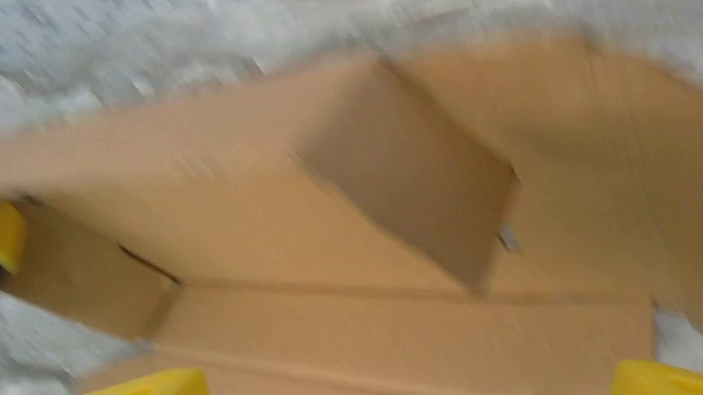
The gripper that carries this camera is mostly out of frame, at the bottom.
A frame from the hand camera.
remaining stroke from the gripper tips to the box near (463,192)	2 inches
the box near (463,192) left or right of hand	Right
